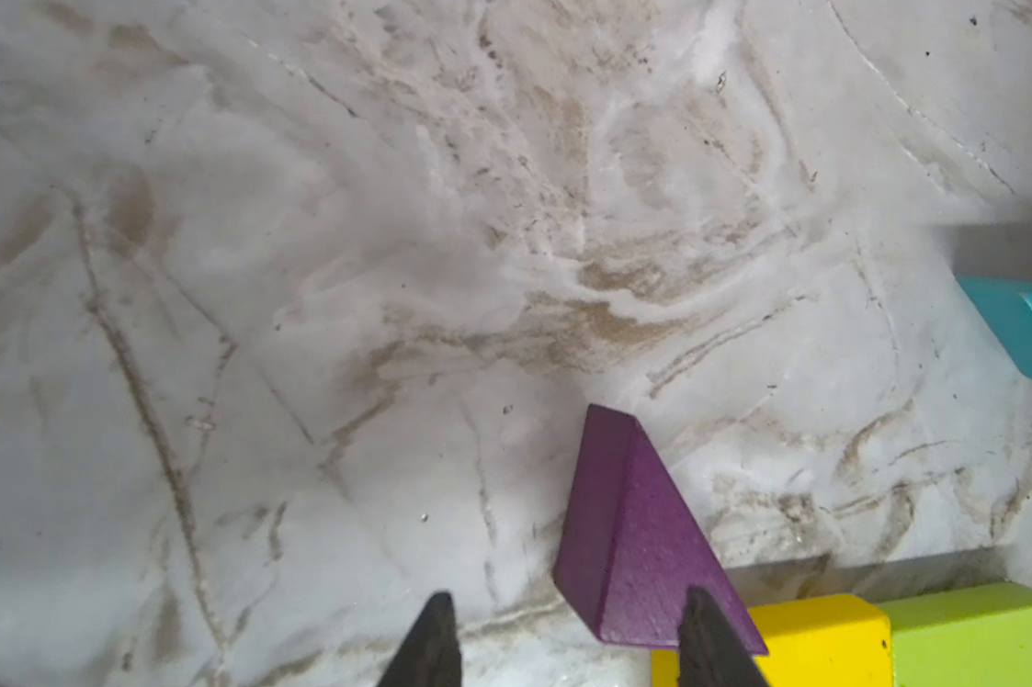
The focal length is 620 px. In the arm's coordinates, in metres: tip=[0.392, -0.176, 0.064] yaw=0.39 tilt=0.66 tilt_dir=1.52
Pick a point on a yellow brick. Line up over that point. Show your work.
Yellow brick: pixel (828, 674)
Going straight down, the gripper lands at: (500, 527)
Offset right in the image: about 0.077 m
Offset up in the image: about -0.035 m
Image right, in the arm's axes = (cos(yaw), sin(yaw)) = (cos(0.39), sin(0.39)) = (0.925, 0.380)
Image up, in the arm's axes = (-sin(yaw), cos(yaw)) = (-0.380, 0.925)
Move = offset right * image right + offset up * image up = 0.077 * (0.925, 0.380) + (-0.035) * (-0.380, 0.925) = (0.085, -0.003) m
Target = tip + move = (0.392, -0.176) + (0.085, -0.003) = (0.477, -0.179) m
Length of the move = sqrt(0.085^2 + (-0.003)^2) = 0.085 m
Lined up already (within 0.02 m)? 0.085 >= 0.02, so no
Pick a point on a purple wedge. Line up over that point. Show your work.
Purple wedge: pixel (635, 536)
Going straight down, the gripper lands at: (500, 527)
Offset right in the image: about 0.021 m
Offset up in the image: about 0.004 m
Image right, in the arm's axes = (cos(yaw), sin(yaw)) = (cos(0.39), sin(0.39)) = (0.925, 0.380)
Image up, in the arm's axes = (-sin(yaw), cos(yaw)) = (-0.380, 0.925)
Move = offset right * image right + offset up * image up = 0.021 * (0.925, 0.380) + 0.004 * (-0.380, 0.925) = (0.018, 0.012) m
Target = tip + move = (0.392, -0.176) + (0.018, 0.012) = (0.410, -0.164) m
Length of the move = sqrt(0.018^2 + 0.012^2) = 0.022 m
Lined up already (within 0.02 m)? 0.022 >= 0.02, so no
